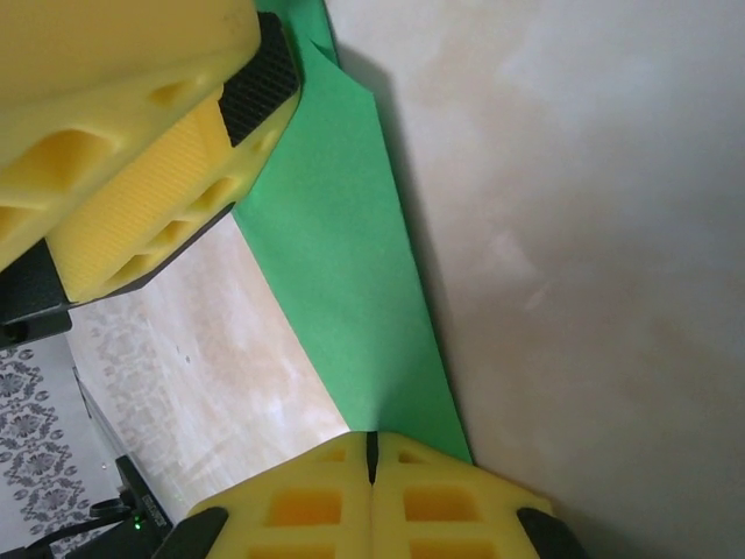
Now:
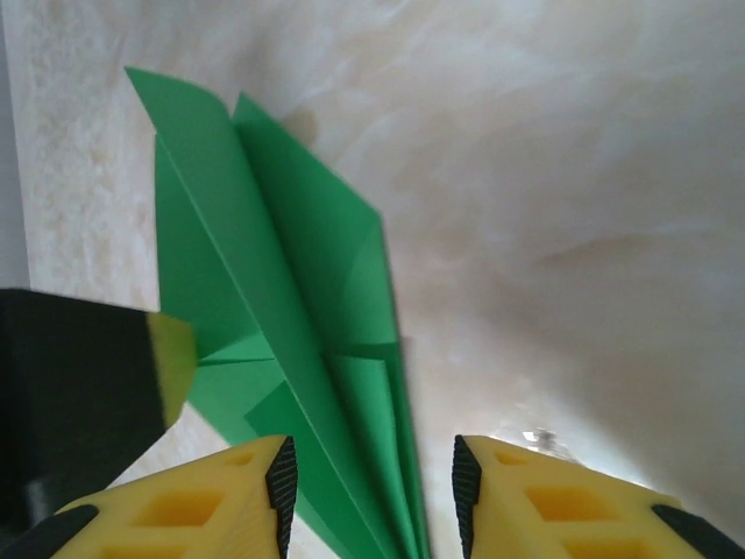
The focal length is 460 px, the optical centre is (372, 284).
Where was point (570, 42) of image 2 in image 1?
out of view
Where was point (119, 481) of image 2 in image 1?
[136, 436]
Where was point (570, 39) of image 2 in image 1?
out of view
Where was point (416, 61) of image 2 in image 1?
out of view
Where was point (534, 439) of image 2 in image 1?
moved
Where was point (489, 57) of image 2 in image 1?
out of view
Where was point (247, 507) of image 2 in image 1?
on the gripper
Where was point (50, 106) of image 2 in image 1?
out of view
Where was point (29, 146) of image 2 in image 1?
out of view
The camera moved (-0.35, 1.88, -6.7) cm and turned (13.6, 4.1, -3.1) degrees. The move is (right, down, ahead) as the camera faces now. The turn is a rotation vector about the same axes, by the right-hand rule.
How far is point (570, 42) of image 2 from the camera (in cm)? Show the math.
Same point in image 1: out of view, so can't triangulate
Depth by eye ≈ 9.7 cm
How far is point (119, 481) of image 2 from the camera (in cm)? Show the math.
Same point in image 1: (136, 436)
Lens distortion: small
Without the rotation = (136, 436) rotated by (-13.6, -4.1, 3.1) degrees = (49, 564)
Parallax in y = 564 - 481 = 83 px
Pixels from centre = 564 - 284 = 280 px
Depth = (focal length · move down - pixels from centre · move ahead) / parallax = (460 · 1.88 - 280 · (-6.7)) / 83 = (864.8 - (-1876)) / 83 = 2740.8 / 83 = 33.0 cm
